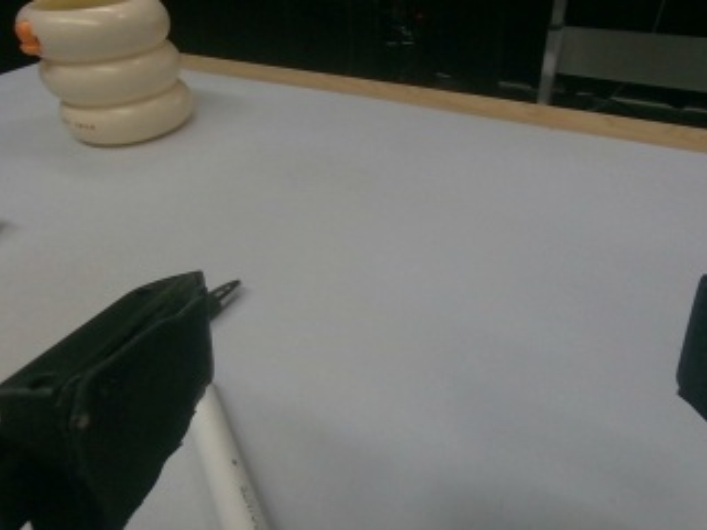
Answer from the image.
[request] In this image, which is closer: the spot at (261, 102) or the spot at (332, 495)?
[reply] the spot at (332, 495)
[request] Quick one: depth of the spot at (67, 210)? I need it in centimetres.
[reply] 33.1 cm
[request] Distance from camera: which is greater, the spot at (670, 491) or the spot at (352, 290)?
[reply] the spot at (352, 290)
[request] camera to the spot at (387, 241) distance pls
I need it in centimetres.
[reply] 27.6 cm
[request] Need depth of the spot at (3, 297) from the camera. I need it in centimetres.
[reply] 26.6 cm
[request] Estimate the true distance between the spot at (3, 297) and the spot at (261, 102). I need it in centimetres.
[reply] 27.5 cm
